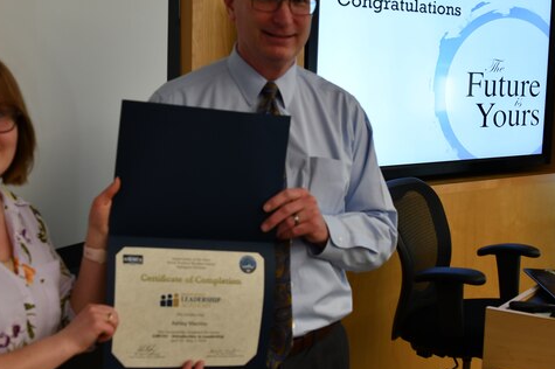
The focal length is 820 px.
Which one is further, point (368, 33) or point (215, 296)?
point (368, 33)

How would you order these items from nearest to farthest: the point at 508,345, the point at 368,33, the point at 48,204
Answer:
the point at 48,204 → the point at 508,345 → the point at 368,33

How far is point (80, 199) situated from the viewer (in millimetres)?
1891

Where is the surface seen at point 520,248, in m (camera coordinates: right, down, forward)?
(0.95, 0.25, 3.26)

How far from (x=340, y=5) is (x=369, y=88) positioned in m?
0.38

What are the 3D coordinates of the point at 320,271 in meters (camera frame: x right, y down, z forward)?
(0.09, 0.19, 1.81)

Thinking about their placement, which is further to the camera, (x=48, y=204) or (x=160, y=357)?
(x=48, y=204)

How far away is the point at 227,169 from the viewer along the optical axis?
4.97ft

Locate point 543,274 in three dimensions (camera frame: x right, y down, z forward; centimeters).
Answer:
(81, 28, 254)

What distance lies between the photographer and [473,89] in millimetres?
3916

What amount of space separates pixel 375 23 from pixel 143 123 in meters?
2.15

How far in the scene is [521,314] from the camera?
2090 millimetres

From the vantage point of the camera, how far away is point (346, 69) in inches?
131

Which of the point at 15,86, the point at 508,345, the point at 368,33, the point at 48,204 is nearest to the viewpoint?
the point at 15,86

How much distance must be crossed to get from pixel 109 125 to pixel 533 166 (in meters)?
2.98

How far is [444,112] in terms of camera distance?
3782 mm

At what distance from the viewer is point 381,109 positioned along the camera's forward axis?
11.5ft

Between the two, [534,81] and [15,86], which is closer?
[15,86]

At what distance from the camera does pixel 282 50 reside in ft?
5.72

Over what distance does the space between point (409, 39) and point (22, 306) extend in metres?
2.58

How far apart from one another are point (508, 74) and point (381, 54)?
92cm

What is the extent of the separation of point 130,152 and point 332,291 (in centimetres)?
62

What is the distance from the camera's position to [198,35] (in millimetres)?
2631
